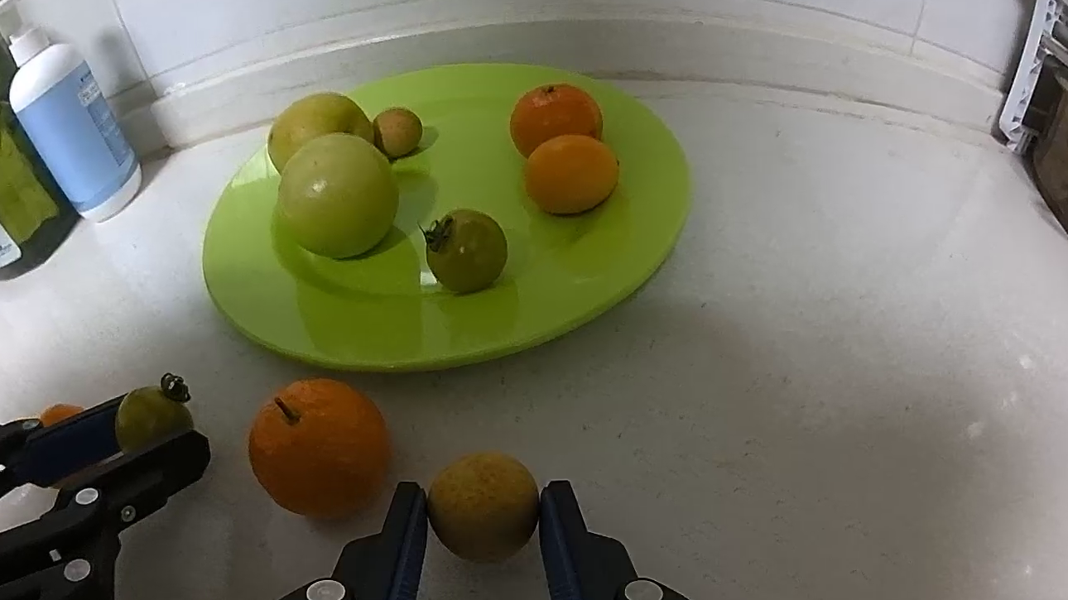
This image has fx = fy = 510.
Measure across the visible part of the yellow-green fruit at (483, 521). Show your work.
Actual size ≈ 2.7 cm
Opposite edges: (483, 453), (483, 562)
Size in the image = 562 - 453 = 109 px
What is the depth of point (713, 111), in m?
0.26
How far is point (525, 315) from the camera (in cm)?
16.2
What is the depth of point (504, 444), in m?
0.16
